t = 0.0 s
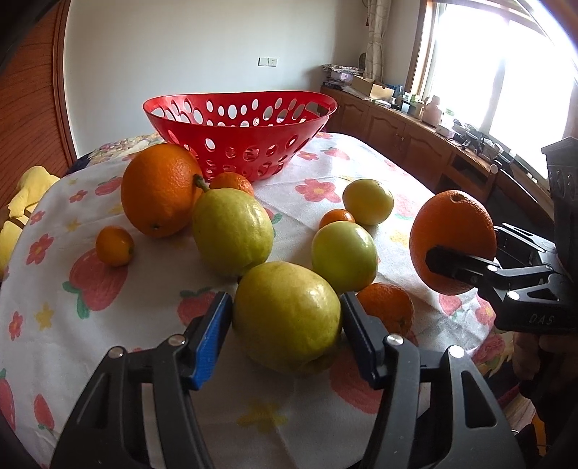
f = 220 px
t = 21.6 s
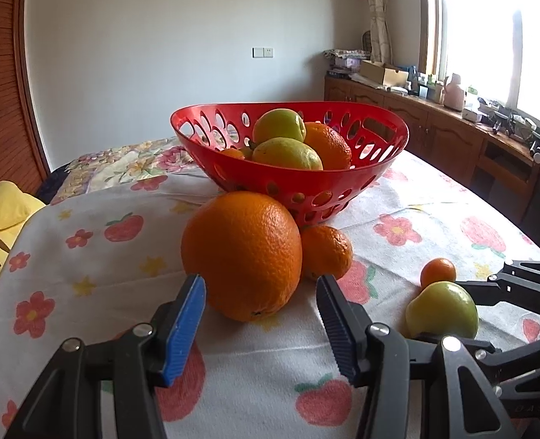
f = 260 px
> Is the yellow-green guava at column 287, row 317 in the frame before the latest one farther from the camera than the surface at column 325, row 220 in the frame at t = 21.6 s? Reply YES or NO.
NO.
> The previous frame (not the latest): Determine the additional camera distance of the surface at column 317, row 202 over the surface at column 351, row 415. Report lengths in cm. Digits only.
14.8
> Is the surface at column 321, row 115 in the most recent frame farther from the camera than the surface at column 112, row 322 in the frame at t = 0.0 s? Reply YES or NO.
YES.
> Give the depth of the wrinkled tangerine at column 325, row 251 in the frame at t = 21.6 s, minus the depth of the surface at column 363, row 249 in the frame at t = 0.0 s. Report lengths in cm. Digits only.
3.5
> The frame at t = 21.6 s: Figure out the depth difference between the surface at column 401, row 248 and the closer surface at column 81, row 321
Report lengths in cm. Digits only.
7.9
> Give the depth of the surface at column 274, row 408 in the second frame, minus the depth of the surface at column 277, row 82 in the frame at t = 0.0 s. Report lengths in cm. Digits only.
-160.6
